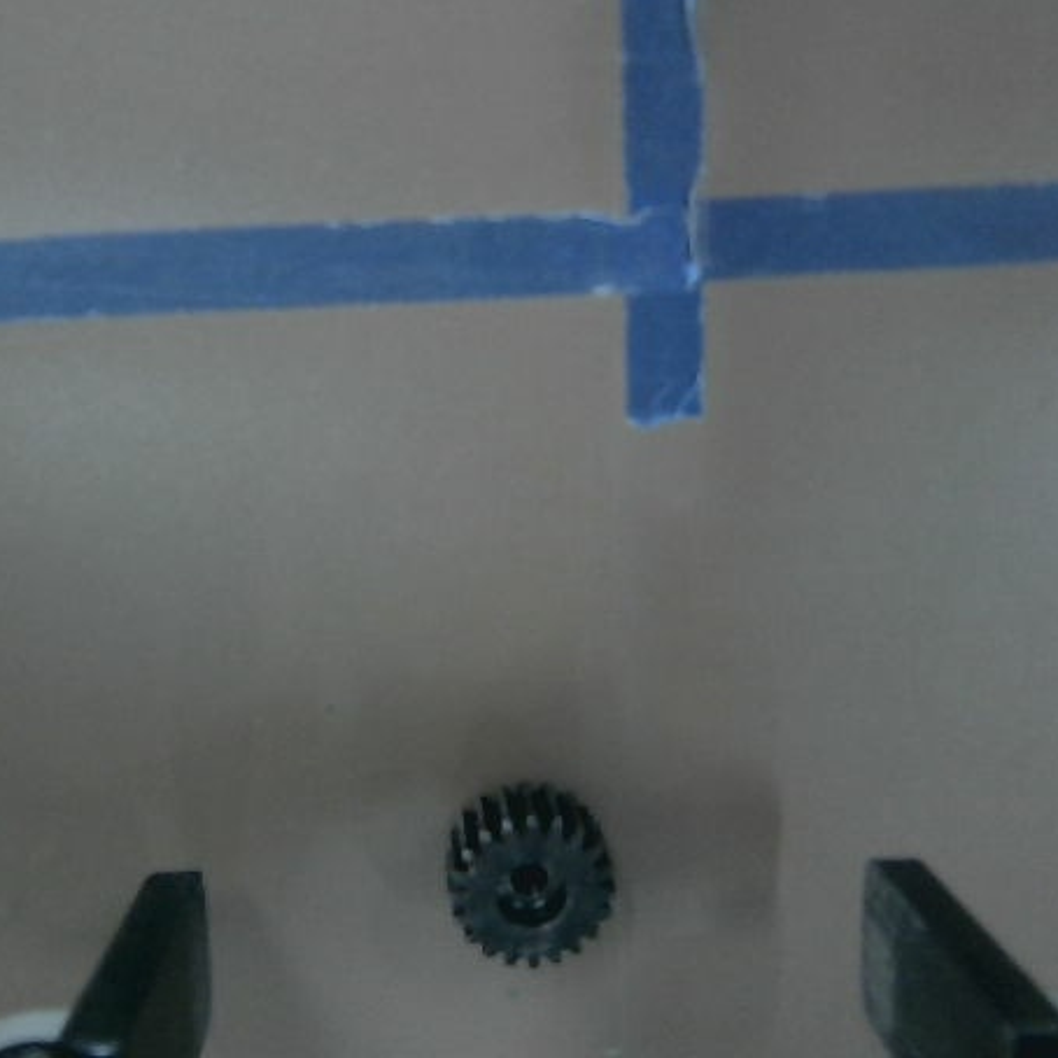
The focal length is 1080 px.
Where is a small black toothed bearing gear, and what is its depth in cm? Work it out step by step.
Location: (532, 884)
Edge pixels: (511, 785), (546, 959)
Apparent span = sqrt((546 - 511)^2 + (959 - 785)^2) = 177 px
Real span ≈ 2.3 cm
Distance from the camera = focal length * real span / apparent span = 1080 * 2.3 / 177 = 14.0 cm
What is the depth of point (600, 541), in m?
0.142
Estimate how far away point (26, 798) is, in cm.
14.5
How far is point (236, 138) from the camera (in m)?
0.130
